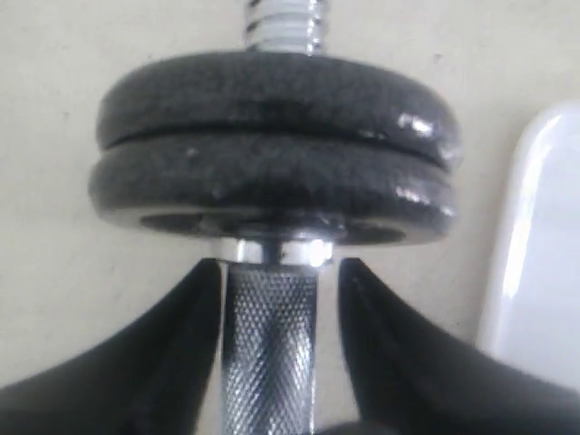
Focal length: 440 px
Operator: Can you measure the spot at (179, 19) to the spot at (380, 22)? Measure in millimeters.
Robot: 87 mm
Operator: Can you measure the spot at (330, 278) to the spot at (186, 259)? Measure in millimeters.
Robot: 58 mm
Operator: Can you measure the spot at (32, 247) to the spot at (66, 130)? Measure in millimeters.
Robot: 44 mm
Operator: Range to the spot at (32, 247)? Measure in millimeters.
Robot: 159 mm
